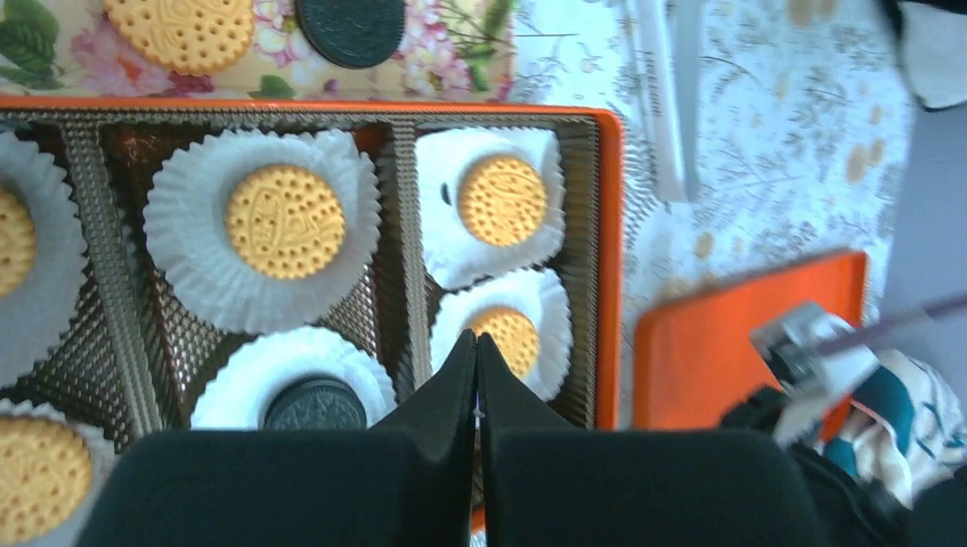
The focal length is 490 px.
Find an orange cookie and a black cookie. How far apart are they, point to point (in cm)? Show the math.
Orange cookie: pixel (283, 211), depth ≈ 20.7 cm
Black cookie: pixel (350, 27), depth ≈ 20.9 cm
Gap in the image plane ≈ 8.4 cm
Depth gap = 20.9 - 20.7 = 0.2 cm
Distance = √(gap in the image plane² + depth gap²) = √(8.4² + 0.2²) = 8.4 cm
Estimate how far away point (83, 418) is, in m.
0.18
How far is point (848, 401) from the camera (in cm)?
54.2
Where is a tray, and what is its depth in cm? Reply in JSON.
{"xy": [139, 356], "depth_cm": 19.1}
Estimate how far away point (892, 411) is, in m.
0.51
